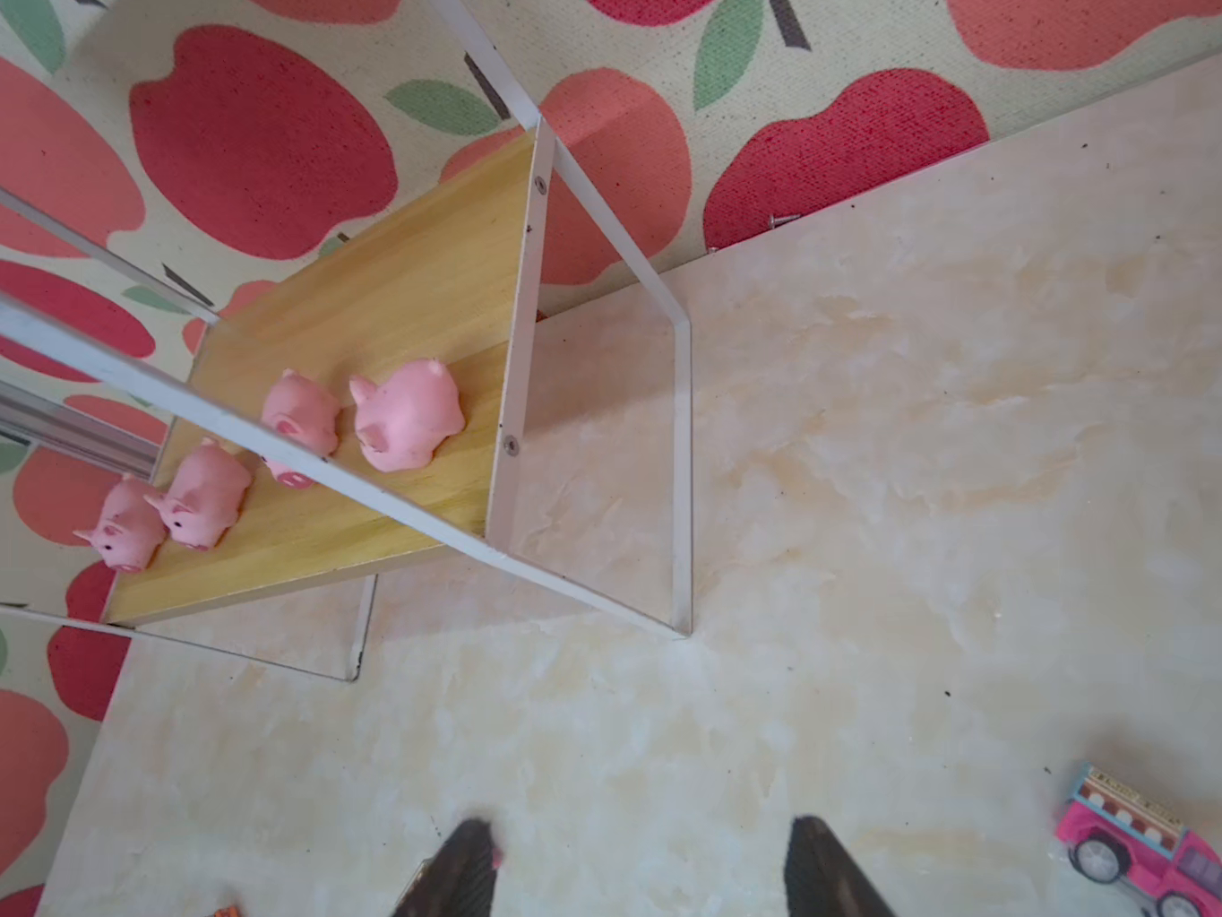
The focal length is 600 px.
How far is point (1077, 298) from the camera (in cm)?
29.3
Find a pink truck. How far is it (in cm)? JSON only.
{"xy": [1142, 856], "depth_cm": 19.7}
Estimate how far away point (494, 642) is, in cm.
40.6
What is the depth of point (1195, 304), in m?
0.267
